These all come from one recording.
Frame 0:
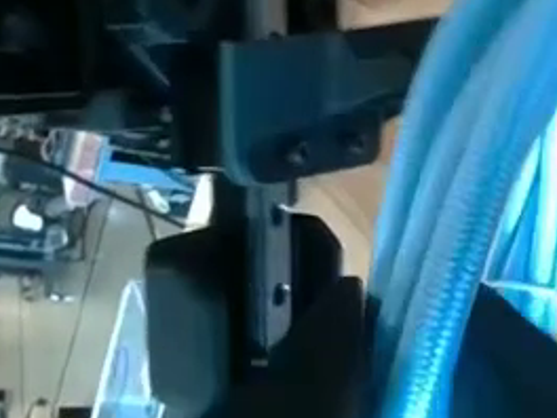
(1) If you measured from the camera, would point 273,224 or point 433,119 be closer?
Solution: point 433,119
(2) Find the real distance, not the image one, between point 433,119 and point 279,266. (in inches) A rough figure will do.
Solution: 3
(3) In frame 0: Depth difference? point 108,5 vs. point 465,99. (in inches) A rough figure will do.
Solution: 2
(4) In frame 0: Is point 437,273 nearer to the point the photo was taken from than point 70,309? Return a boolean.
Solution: True
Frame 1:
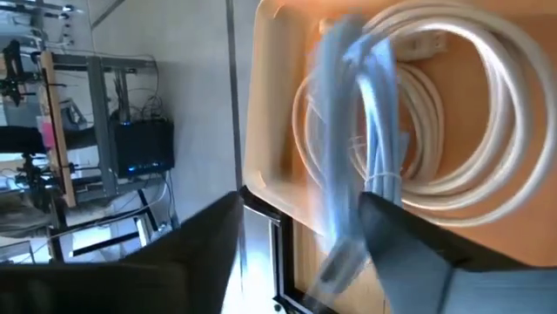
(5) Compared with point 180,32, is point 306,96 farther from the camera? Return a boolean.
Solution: False
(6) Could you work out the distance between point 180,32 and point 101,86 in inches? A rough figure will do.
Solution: 32
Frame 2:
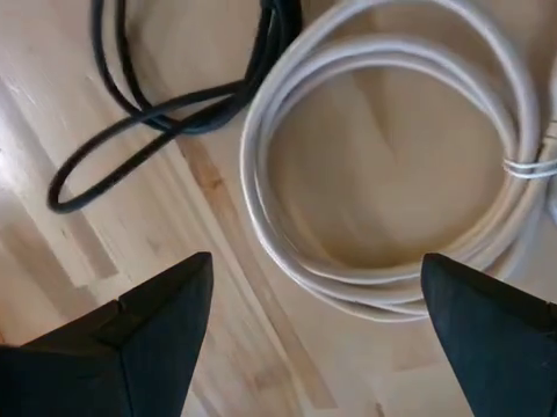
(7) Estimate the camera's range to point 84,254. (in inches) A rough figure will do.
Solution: 10
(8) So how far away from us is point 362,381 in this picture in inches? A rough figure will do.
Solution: 9
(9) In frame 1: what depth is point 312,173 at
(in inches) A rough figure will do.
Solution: 12
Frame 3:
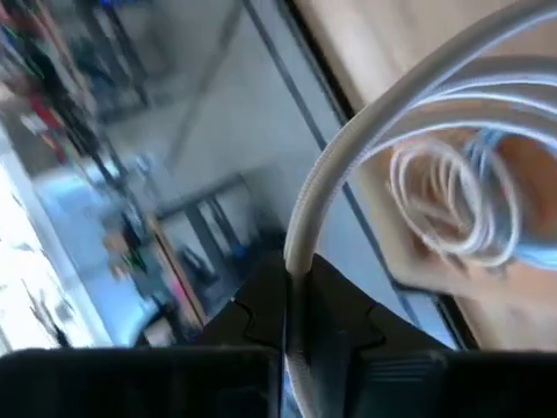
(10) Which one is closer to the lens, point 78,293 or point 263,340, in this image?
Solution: point 263,340
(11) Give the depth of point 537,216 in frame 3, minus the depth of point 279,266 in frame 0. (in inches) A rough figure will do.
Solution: 6
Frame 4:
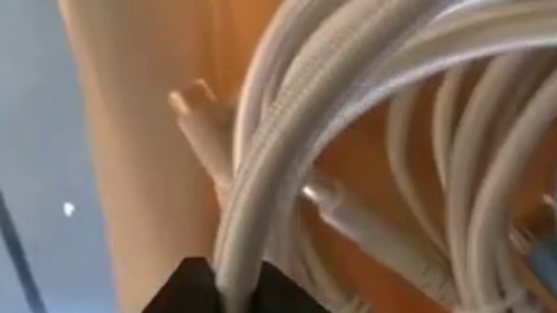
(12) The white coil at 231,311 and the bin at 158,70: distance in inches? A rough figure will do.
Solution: 4
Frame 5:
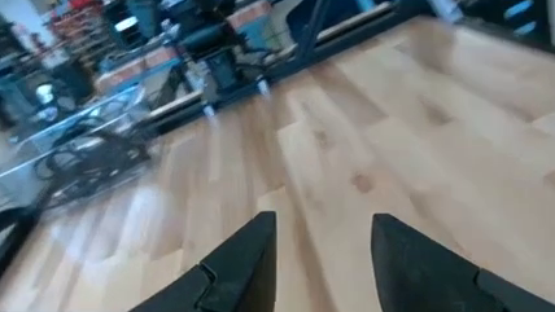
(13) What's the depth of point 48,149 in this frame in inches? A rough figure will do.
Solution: 26
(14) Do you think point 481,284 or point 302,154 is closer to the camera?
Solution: point 481,284
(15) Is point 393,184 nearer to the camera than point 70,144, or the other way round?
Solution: point 393,184
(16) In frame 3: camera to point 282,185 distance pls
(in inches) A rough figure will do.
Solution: 105
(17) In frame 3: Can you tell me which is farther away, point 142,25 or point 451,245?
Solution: point 142,25
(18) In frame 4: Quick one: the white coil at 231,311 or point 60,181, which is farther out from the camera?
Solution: point 60,181
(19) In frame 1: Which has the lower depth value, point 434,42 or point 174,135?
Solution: point 434,42
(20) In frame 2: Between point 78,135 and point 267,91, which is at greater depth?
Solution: point 78,135
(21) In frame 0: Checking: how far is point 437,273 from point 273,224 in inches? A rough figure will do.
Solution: 3
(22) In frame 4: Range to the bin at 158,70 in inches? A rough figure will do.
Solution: 7
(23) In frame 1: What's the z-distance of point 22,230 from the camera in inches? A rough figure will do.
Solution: 103
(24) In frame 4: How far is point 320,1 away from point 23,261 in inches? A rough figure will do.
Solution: 73
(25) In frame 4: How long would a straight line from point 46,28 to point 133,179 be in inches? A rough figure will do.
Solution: 55
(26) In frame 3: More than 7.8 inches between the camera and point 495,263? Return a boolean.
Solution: True
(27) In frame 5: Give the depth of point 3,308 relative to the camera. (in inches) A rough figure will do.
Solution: 19
